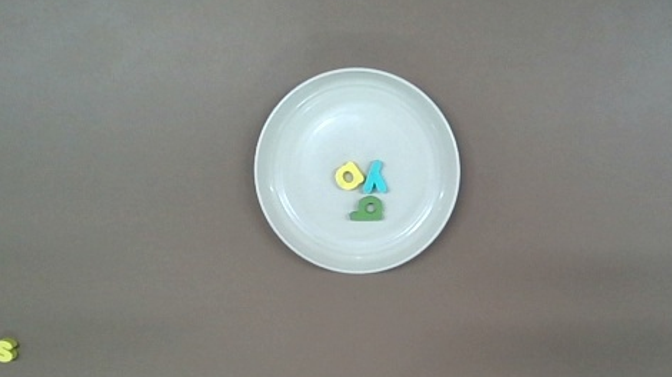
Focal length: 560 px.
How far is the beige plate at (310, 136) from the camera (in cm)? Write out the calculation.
True size ≈ 20.0 cm
Edge pixels: (253, 171), (461, 171)
Size in the image = 461 - 253 = 208 px
Distance from the camera = focal length · true size / size in the image = 560 · 20.0 / 208 = 53.8 cm
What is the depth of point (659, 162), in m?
0.558
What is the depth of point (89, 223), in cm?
56.7
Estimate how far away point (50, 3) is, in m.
0.521
